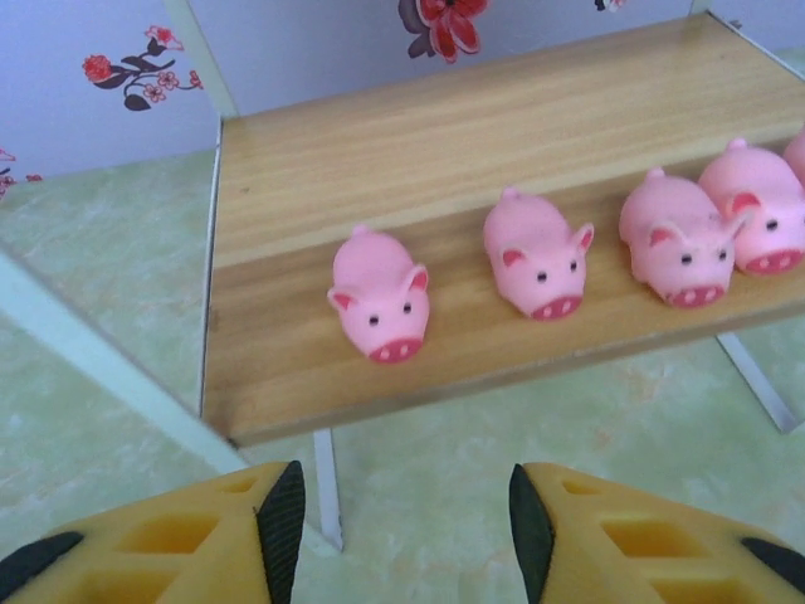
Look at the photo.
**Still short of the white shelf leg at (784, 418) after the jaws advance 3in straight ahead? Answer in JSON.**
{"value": true}

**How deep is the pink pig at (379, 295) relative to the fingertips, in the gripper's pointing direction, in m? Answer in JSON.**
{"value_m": 0.070}

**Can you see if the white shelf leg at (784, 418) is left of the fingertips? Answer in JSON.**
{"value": false}

